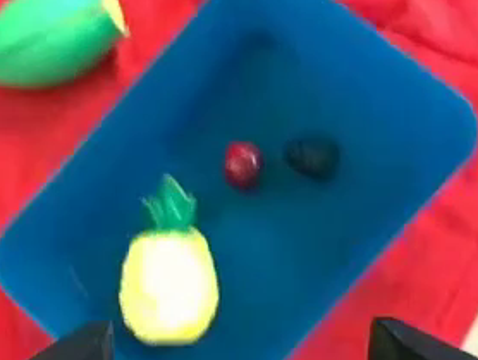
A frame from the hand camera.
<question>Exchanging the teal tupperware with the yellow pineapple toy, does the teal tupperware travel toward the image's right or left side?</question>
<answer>Left</answer>
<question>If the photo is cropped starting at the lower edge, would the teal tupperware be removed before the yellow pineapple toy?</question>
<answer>No</answer>
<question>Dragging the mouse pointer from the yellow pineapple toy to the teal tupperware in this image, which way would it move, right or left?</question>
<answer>Right</answer>
